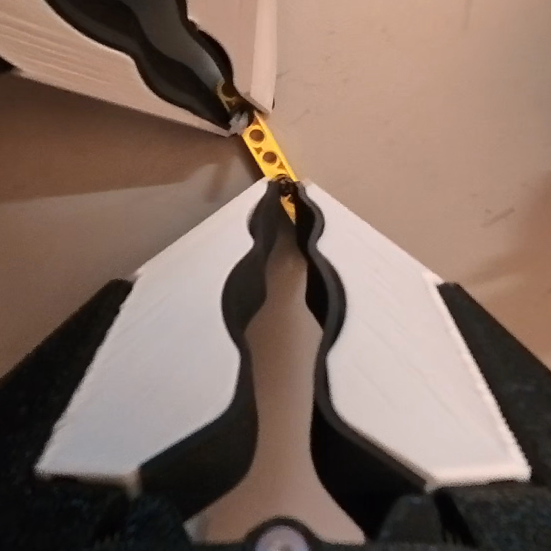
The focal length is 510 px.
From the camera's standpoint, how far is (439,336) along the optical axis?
84 mm

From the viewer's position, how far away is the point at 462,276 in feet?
0.61

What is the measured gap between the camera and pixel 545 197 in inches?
6.86

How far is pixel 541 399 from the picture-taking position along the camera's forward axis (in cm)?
7.4

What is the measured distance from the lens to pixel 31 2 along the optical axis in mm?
96

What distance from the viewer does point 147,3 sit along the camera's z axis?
0.14 m

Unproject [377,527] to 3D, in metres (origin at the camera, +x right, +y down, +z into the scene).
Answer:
(0.016, 0.037, 0.079)

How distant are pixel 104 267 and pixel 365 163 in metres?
0.10

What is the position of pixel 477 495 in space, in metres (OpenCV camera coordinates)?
(0.025, 0.026, 0.063)

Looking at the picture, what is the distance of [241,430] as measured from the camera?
7.4 centimetres

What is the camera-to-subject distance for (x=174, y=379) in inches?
3.08

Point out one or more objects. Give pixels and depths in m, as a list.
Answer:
- beam [267,152]: 0.159 m
